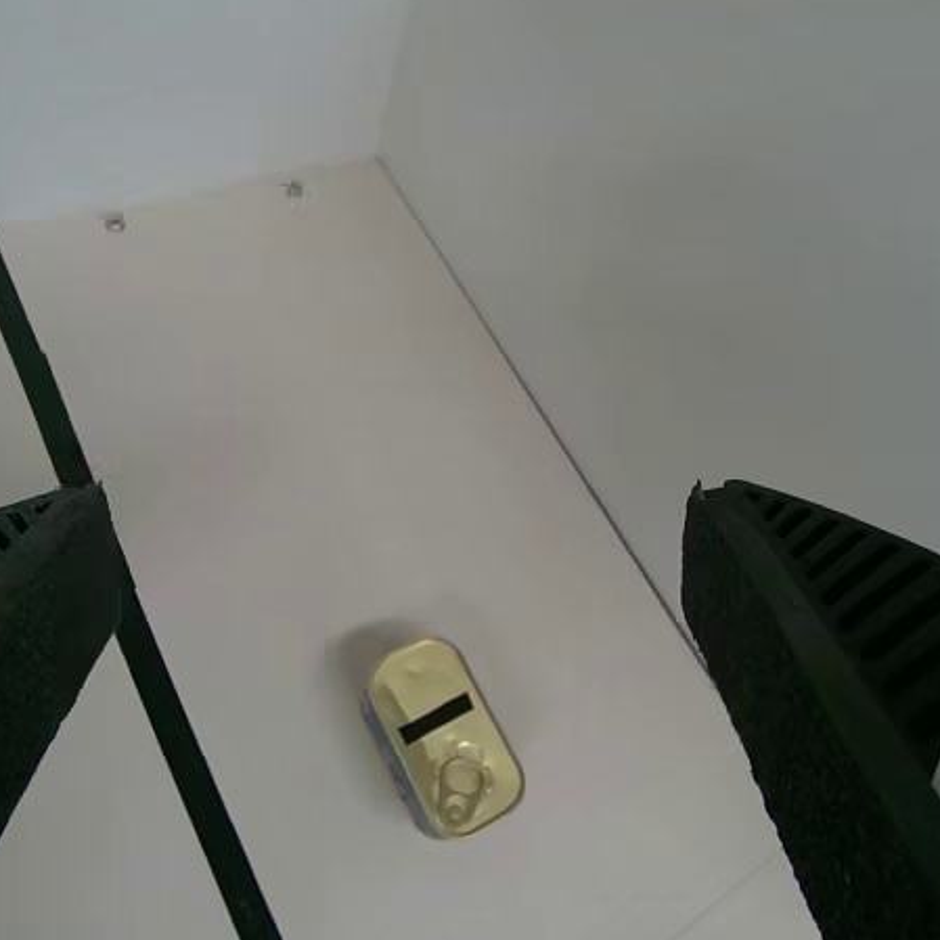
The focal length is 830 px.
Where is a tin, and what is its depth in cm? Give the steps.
Pixel: (442, 737)
Opposite edges: (395, 649), (484, 827)
Size in pixels = √((484 - 395)² + (827 - 649)²) = 199 px
True size ≈ 10.1 cm
Depth = focal length × true size / size in pixels = 830 × 10.1 / 199 = 42.1 cm
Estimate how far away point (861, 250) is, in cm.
36.6
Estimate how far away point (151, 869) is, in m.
0.410
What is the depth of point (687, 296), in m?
0.463
